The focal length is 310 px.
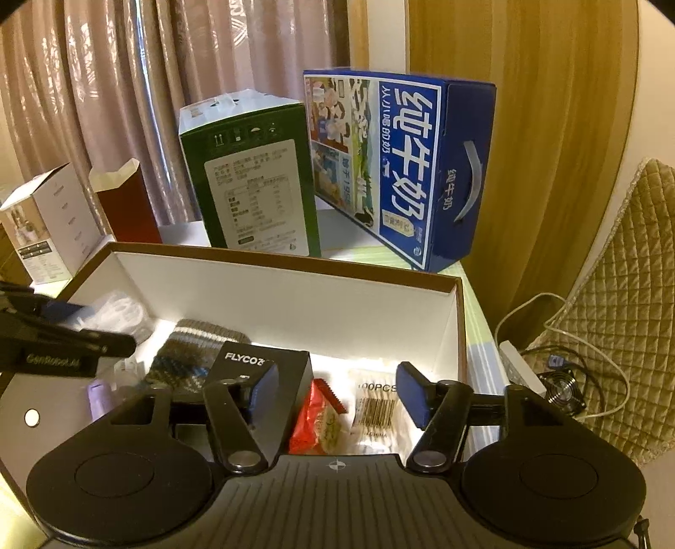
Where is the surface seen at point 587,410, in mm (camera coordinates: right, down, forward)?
(539, 255, 483)

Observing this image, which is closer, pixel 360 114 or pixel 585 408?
pixel 360 114

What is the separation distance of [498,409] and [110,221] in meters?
0.48

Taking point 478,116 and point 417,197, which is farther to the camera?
point 417,197

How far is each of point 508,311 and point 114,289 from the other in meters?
0.78

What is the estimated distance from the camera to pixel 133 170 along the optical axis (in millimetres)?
356

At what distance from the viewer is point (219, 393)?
8.4cm

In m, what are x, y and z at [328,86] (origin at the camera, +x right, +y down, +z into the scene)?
(-0.011, -0.277, 0.362)

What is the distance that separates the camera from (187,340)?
0.29 metres

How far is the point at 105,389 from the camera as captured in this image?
0.788ft

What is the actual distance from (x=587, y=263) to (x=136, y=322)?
0.87m

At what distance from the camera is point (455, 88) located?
23.0 cm

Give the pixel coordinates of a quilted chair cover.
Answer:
(624, 287)

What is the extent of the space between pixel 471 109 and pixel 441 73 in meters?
0.16

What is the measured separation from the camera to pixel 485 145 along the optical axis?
292 mm

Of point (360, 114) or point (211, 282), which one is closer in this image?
point (211, 282)

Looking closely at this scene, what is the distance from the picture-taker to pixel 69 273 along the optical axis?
1.359 ft

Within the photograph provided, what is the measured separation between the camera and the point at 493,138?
41.7 centimetres
